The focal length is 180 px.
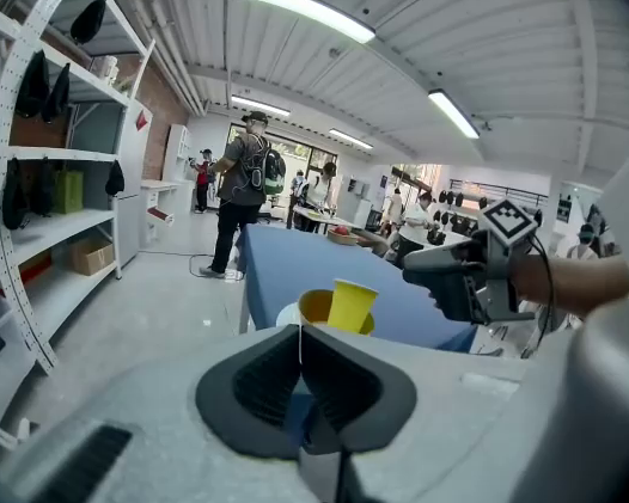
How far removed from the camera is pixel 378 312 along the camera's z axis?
0.39 metres

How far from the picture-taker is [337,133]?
11.714 feet

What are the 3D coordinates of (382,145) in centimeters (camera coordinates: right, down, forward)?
(185.0, -280.4, 423.1)

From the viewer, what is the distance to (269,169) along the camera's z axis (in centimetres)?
144.2

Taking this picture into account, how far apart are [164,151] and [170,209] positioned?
138.7 centimetres

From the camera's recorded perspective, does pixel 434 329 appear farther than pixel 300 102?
No

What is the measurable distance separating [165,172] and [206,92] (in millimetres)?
2108

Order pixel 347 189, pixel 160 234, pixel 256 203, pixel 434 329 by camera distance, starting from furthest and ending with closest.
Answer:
pixel 347 189 > pixel 160 234 > pixel 256 203 > pixel 434 329

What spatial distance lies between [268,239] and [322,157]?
504.2cm

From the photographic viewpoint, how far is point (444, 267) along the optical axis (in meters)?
0.20

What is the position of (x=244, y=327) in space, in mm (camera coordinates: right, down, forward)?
(-409, 463, 994)

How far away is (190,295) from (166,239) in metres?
1.37

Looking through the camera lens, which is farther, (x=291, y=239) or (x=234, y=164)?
(x=234, y=164)

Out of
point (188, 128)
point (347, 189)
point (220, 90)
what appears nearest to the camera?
point (220, 90)

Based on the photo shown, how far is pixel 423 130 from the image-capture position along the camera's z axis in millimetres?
2960

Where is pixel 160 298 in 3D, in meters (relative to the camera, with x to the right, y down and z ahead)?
(-1.223, 0.403, 1.155)

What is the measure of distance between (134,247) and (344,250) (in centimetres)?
210.4

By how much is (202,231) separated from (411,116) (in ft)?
14.14

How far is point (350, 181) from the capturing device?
537.3 cm

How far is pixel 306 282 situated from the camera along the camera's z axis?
0.45 meters

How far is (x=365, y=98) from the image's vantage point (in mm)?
2492

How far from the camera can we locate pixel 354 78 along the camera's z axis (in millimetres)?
1991

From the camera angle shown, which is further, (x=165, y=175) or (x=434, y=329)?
(x=165, y=175)
